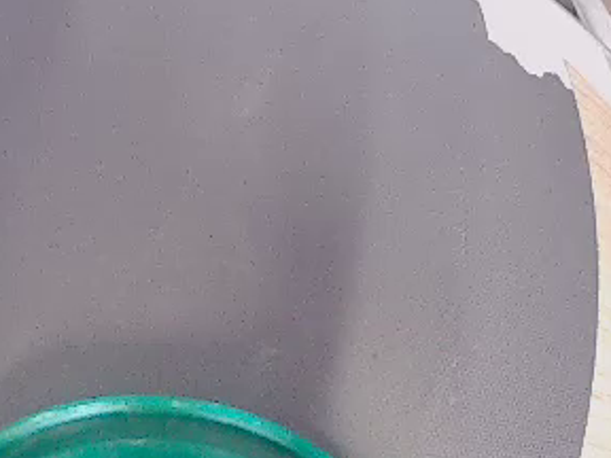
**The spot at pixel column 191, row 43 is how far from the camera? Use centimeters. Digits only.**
10

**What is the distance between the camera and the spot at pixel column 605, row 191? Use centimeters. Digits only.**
12

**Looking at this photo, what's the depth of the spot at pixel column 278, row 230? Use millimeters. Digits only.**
91

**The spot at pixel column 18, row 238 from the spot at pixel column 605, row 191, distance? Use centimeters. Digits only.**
13

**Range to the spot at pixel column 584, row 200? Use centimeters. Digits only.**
11

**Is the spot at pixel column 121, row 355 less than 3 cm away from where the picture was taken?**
No.

